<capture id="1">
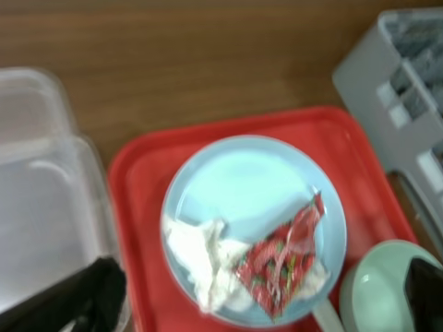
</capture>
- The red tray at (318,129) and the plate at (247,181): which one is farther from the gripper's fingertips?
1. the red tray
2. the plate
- 1.
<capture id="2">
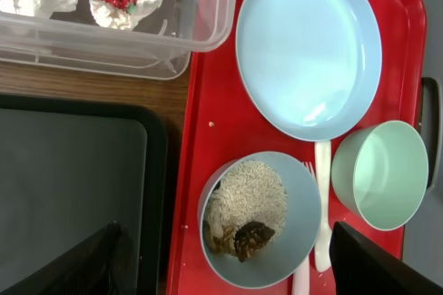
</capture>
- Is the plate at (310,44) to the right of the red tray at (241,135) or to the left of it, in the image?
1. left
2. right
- 2.
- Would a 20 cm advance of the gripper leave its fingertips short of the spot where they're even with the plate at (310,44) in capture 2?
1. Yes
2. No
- 1.
